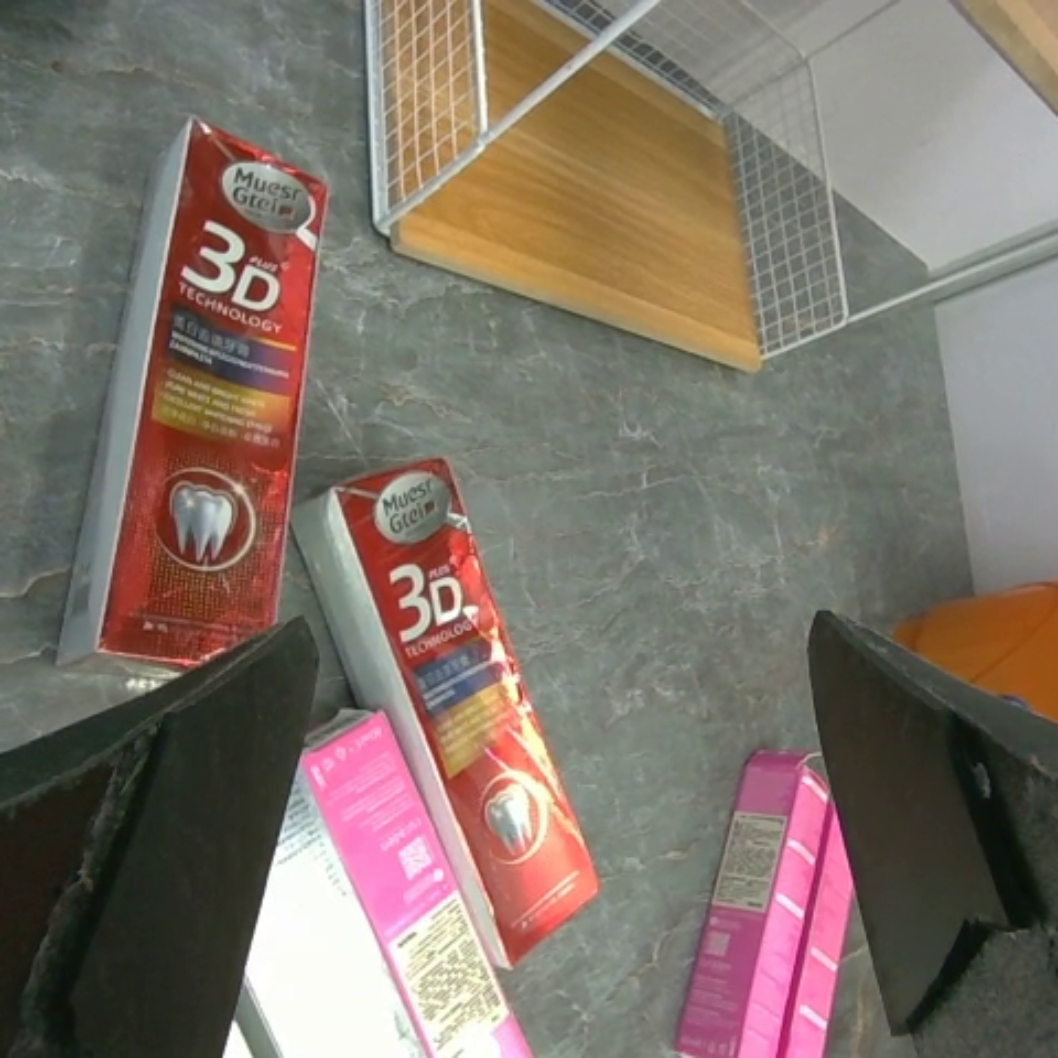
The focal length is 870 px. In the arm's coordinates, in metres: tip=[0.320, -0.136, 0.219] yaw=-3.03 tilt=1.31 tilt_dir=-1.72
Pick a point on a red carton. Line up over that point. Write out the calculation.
Red carton: at (184, 541)
Spot straight below the gripper: (150, 731)
Offset right in the image ~ -0.011 m, after correcting for the viewing angle (in raw pixels, the point is right of the landing spot)
Offset up in the image ~ 0.057 m
Image right, in the arm's axes = (cos(yaw), sin(yaw)) = (cos(-3.03), sin(-3.03)) = (-0.994, -0.111)
Image up, in the arm's axes = (-sin(yaw), cos(yaw)) = (0.111, -0.994)
Move = offset right * image right + offset up * image up = -0.011 * (-0.994, -0.111) + 0.057 * (0.111, -0.994) = (0.017, -0.055) m
Goal = tip + move = (0.320, -0.136) + (0.017, -0.055) = (0.337, -0.191) m
Distance to move = sqrt(0.017**2 + (-0.055)**2) = 0.058 m
Already lined up (within 0.02 m)? 0.058 >= 0.02, so no
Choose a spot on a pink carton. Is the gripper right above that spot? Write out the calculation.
Pink carton: at (750, 946)
Spot straight below the gripper: (150, 731)
Offset right in the image ~ 0.298 m
Offset up in the image ~ -0.092 m
Image right, in the arm's axes = (cos(yaw), sin(yaw)) = (cos(-3.03), sin(-3.03)) = (-0.994, -0.111)
Image up, in the arm's axes = (-sin(yaw), cos(yaw)) = (0.111, -0.994)
Move = offset right * image right + offset up * image up = 0.298 * (-0.994, -0.111) + (-0.092) * (0.111, -0.994) = (-0.306, 0.058) m
Goal = tip + move = (0.320, -0.136) + (-0.306, 0.058) = (0.014, -0.078) m
Distance to move = sqrt((-0.306)**2 + 0.058**2) = 0.311 m
Lined up (within 0.02 m)? 0.311 >= 0.02, so no
